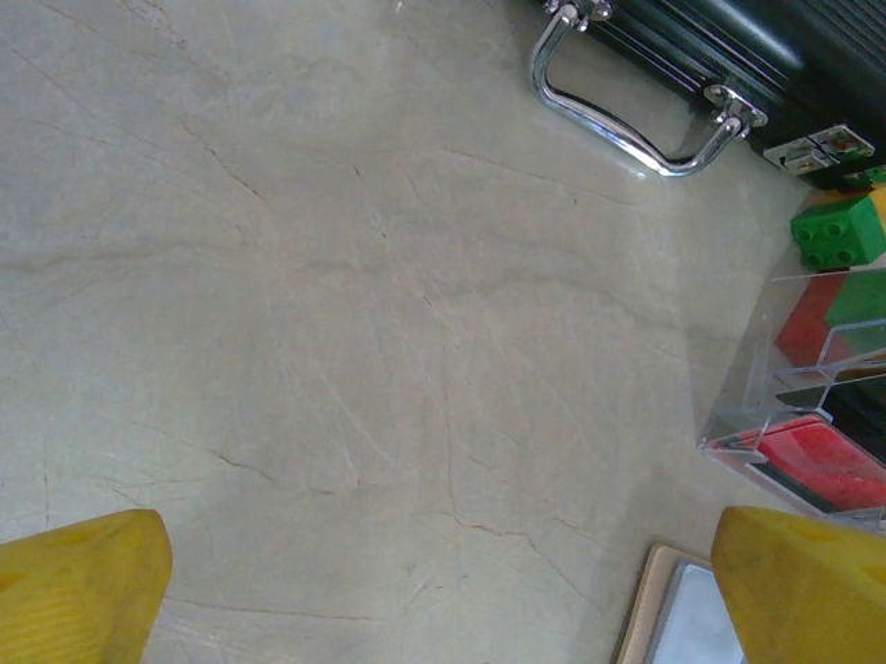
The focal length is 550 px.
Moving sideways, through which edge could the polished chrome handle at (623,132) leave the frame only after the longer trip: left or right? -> Left
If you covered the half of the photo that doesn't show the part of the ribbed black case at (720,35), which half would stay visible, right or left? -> Right
